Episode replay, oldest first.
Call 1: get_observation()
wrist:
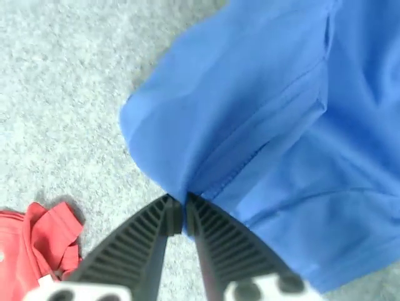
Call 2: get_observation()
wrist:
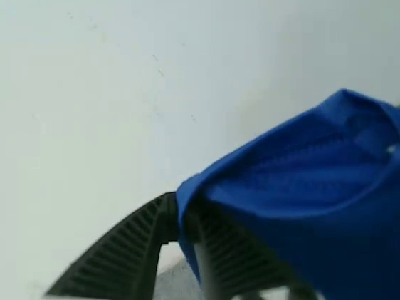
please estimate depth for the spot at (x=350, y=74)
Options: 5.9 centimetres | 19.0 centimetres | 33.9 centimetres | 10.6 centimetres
33.9 centimetres

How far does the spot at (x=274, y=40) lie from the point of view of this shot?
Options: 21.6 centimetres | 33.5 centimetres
33.5 centimetres

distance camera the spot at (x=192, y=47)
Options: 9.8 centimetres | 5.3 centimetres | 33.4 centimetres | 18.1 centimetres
33.4 centimetres

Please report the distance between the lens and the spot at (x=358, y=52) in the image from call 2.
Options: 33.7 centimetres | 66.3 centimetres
33.7 centimetres

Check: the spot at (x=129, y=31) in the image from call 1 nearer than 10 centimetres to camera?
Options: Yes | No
No

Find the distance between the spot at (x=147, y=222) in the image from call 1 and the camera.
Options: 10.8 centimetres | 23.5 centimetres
10.8 centimetres

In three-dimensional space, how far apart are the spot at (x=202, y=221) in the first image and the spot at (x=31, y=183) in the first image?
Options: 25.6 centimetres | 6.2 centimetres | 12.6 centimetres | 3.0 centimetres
25.6 centimetres

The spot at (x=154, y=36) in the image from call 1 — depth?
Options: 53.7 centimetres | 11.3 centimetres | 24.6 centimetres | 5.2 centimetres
24.6 centimetres

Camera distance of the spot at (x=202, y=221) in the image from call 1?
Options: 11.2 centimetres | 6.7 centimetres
11.2 centimetres

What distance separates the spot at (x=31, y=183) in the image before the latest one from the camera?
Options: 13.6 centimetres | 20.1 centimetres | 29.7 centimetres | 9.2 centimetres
29.7 centimetres

